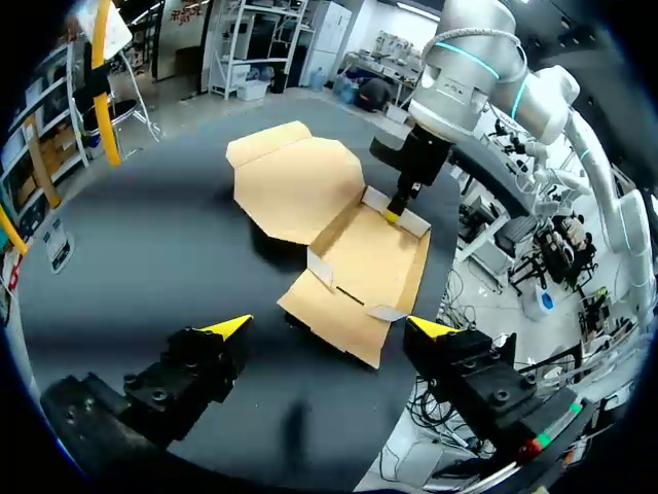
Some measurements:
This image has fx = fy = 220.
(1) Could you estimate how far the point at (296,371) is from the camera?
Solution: 206 millimetres
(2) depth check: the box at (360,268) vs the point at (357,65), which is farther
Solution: the point at (357,65)
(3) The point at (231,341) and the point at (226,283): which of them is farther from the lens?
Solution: the point at (226,283)
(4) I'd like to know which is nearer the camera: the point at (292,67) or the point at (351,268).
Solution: the point at (351,268)
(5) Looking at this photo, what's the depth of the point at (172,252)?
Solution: 236 millimetres
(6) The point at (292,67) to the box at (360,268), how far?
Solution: 4065 millimetres
